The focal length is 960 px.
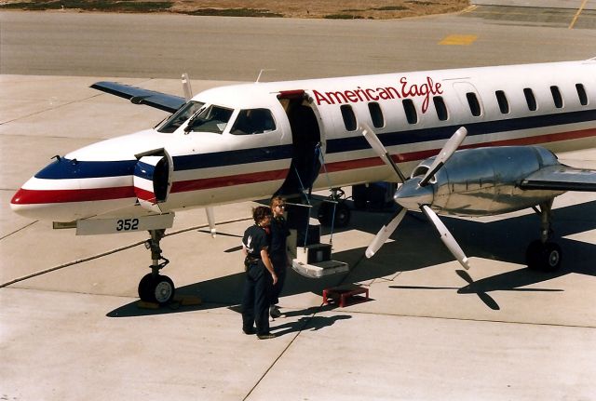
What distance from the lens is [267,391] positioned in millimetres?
11836

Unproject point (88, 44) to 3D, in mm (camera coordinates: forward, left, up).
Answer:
(44188, 9693, 7222)

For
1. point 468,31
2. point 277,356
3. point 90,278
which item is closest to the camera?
point 277,356

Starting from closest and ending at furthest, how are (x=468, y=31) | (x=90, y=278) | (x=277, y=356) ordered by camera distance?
(x=277, y=356)
(x=90, y=278)
(x=468, y=31)

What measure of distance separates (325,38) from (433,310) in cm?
3267

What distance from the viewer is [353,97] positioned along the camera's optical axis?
665 inches

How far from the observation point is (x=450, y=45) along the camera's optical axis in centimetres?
4434

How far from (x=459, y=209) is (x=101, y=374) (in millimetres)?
6164

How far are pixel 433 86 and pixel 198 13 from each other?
1517 inches

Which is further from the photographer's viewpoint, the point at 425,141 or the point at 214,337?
the point at 425,141

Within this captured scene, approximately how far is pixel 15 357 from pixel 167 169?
11.9 ft

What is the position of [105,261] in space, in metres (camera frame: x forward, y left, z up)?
(16.72, 3.36, -1.07)

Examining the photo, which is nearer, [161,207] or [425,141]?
[161,207]

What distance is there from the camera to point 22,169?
22.8 metres

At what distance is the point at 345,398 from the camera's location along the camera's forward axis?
38.2 feet

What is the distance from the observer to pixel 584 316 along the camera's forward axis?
47.0 ft

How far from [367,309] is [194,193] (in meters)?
3.24

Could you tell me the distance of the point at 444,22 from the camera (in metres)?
52.0

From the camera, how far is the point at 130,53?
41.6m

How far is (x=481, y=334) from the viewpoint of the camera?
13.6 m

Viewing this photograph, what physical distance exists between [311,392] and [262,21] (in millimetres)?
41493

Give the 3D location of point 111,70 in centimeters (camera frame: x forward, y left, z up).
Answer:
(3772, 736, 514)
